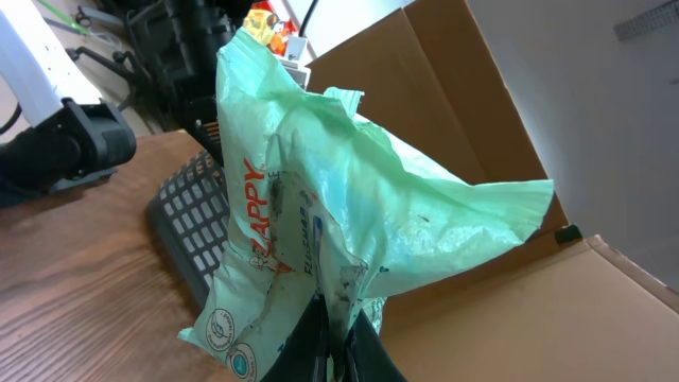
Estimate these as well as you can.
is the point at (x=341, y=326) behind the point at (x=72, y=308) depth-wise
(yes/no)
No.
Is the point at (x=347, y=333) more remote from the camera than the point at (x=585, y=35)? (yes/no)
No.
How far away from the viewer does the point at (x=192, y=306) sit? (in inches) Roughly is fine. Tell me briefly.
The depth is 24 inches.
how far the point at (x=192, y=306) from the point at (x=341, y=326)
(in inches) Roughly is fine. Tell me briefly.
The distance is about 24 inches.
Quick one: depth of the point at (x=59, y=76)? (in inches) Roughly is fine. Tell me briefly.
It's about 14 inches away.
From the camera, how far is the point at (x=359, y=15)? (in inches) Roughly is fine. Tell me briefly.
The depth is 98 inches.
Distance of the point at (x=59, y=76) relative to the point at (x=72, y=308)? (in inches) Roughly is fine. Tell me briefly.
Looks like 11 inches.
